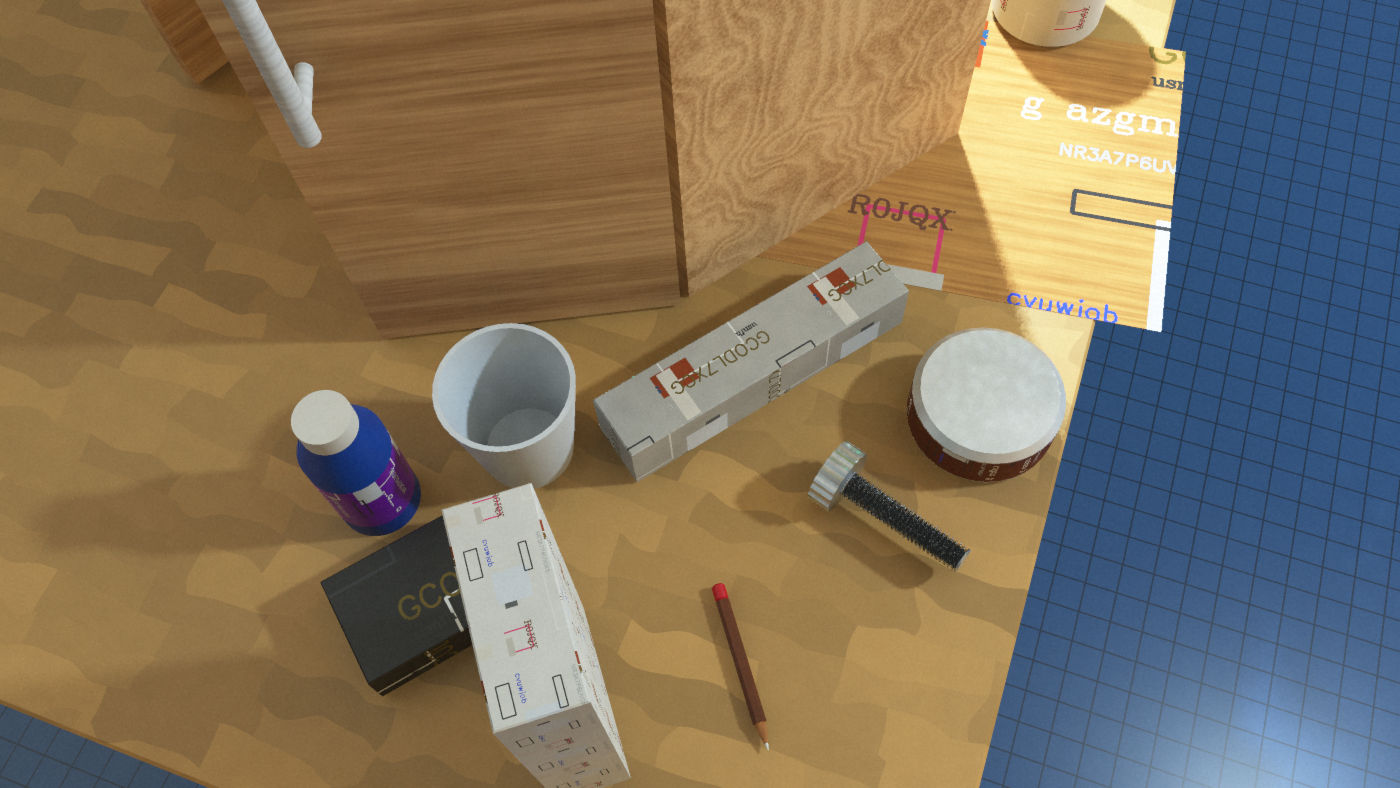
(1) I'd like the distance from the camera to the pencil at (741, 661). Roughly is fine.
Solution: Roughly 636 millimeters from the viewpoint.
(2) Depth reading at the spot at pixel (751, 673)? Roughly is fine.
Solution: 636 millimeters.
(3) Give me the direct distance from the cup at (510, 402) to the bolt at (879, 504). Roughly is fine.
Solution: I get 220 millimeters.
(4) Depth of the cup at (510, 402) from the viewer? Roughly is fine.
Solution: The depth is 702 millimeters.
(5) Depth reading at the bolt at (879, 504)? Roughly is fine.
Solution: The camera is 654 millimeters from the bolt at (879, 504).
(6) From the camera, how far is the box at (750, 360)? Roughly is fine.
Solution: Somewhere near 680 millimeters.
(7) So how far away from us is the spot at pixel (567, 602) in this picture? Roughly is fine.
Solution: It's roughly 504 millimeters from the lens.
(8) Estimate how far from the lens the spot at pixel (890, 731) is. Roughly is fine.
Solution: The spot at pixel (890, 731) sits about 624 millimeters away.
